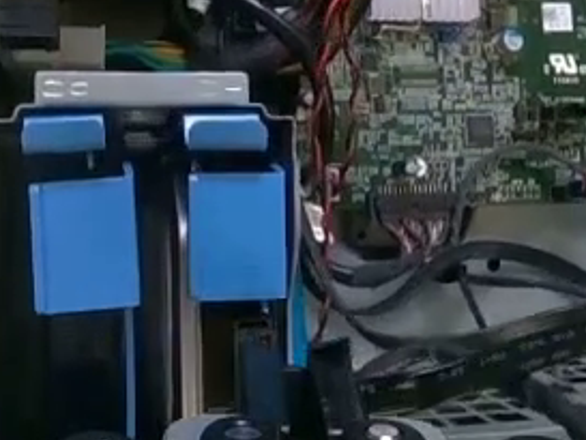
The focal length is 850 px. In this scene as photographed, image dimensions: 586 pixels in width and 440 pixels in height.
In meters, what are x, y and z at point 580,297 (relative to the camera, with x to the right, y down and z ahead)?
(0.115, 0.030, 0.357)

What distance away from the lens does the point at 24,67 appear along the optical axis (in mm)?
193

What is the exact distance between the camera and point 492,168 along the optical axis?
0.337 m

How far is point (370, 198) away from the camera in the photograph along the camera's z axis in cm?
32.3

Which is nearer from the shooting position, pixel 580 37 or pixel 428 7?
pixel 428 7

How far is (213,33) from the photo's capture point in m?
0.285

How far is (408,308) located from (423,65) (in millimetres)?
94

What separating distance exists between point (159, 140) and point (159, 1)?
0.136m

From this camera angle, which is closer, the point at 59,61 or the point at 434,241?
the point at 59,61

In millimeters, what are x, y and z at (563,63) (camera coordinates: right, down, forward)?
(108, -63, 344)

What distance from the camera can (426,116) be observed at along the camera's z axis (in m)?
0.330

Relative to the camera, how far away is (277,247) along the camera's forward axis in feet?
0.587

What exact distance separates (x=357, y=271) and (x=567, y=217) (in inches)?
3.88

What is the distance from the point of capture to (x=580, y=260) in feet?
1.185

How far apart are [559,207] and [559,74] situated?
0.054 meters

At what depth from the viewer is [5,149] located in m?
0.170

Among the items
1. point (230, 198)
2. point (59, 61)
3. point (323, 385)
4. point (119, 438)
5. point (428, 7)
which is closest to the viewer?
point (119, 438)

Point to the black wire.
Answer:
[503, 346]
